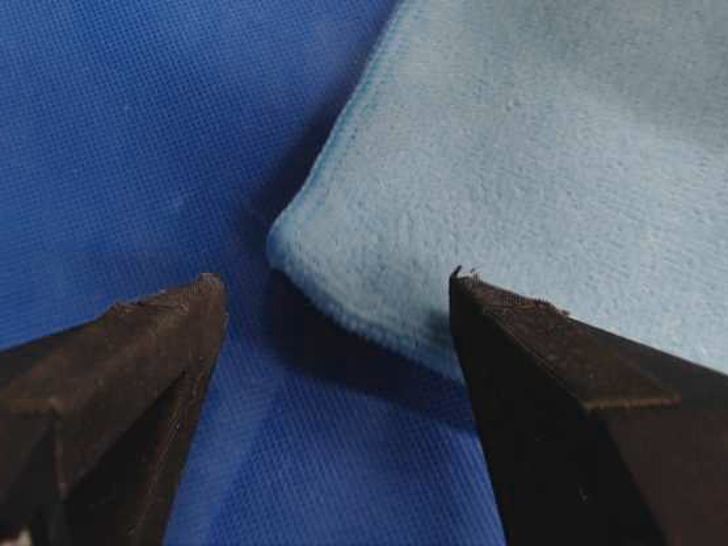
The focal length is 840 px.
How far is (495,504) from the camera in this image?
14.9cm

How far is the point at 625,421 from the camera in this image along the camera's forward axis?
9.2cm

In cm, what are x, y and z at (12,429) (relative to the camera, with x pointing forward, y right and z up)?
(8.9, -3.8, -1.7)

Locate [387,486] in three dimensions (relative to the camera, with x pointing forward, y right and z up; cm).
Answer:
(15.0, 0.4, -3.8)

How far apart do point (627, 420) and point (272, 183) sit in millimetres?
96

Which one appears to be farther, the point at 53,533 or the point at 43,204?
the point at 43,204

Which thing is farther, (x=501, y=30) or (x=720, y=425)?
(x=501, y=30)

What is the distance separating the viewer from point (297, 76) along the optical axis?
0.176 meters

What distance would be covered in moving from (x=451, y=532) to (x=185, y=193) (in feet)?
0.271

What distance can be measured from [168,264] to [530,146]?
76mm

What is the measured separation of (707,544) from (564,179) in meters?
0.092

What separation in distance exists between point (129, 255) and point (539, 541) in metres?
0.093

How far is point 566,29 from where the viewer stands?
178mm

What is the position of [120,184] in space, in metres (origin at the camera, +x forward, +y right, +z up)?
(0.168, -0.050, 0.018)

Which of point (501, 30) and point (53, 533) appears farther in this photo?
point (501, 30)

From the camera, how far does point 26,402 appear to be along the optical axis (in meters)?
0.093

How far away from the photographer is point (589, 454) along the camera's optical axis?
0.096 meters

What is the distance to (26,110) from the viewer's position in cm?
17.4

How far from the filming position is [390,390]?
0.156 meters

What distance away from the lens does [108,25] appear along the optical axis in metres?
0.181

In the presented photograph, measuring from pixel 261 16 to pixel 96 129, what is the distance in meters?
0.043
